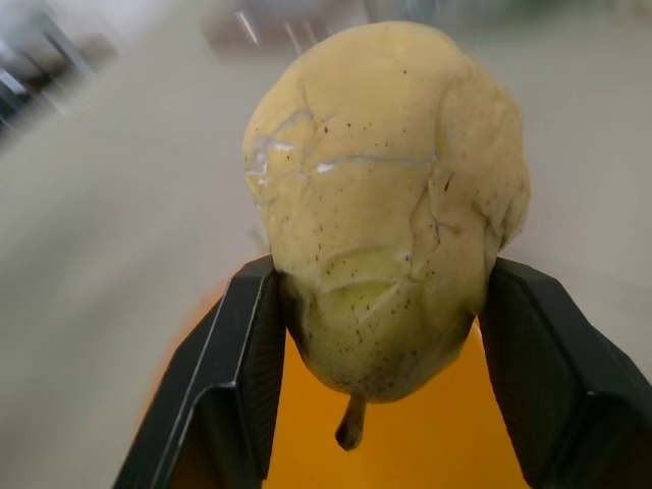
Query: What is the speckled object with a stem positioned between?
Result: The two black gripper fingers
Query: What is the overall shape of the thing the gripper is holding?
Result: It is rounded and pear-like, narrowing toward one end.
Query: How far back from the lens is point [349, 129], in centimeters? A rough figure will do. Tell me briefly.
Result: 7 cm.
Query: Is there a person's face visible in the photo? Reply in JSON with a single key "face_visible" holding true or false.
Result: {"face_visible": false}
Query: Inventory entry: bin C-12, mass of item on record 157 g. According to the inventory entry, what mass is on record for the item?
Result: The mass on record is 157 g.
